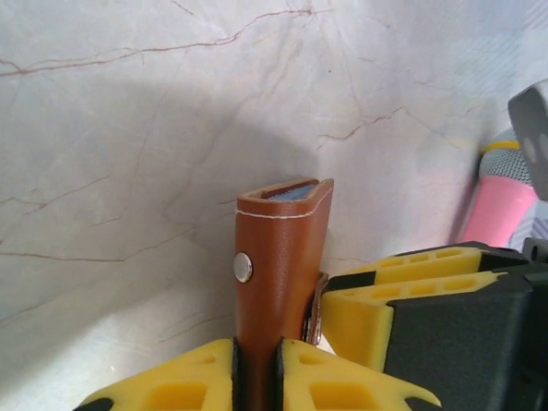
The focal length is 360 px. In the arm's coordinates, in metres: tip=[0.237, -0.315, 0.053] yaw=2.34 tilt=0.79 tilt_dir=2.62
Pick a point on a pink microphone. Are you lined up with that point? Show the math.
Pink microphone: pixel (505, 196)
Spot straight below the gripper: (179, 310)
Gap right in the image ≈ 0.247 m
Gap up in the image ≈ 0.010 m
Image right, in the arm's axes = (cos(yaw), sin(yaw)) = (cos(2.34), sin(2.34)) = (-0.696, 0.718)
Image up, in the arm's axes = (-sin(yaw), cos(yaw)) = (-0.718, -0.696)
Move = gap right × image right + gap up × image up = 0.247 × (-0.696, 0.718) + 0.010 × (-0.718, -0.696) = (-0.179, 0.170) m
Goal = tip + move = (0.237, -0.315) + (-0.179, 0.170) = (0.058, -0.145) m
Distance to move = √((-0.179)² + 0.170²) = 0.247 m
Lined up (within 0.02 m)? 0.247 ≥ 0.02, so no
